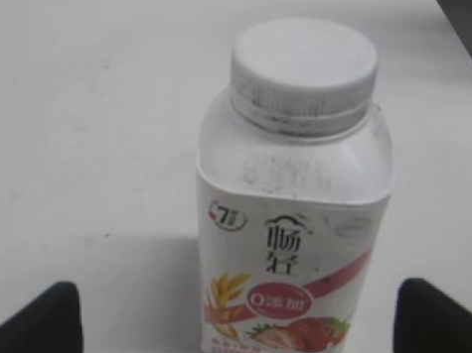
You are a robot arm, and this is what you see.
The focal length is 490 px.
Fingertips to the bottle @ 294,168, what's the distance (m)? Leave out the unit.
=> 0.040
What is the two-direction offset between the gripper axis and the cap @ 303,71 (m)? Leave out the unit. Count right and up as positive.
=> 0.016, 0.056
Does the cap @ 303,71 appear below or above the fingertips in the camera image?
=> above
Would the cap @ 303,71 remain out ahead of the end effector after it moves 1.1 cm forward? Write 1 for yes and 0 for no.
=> 1
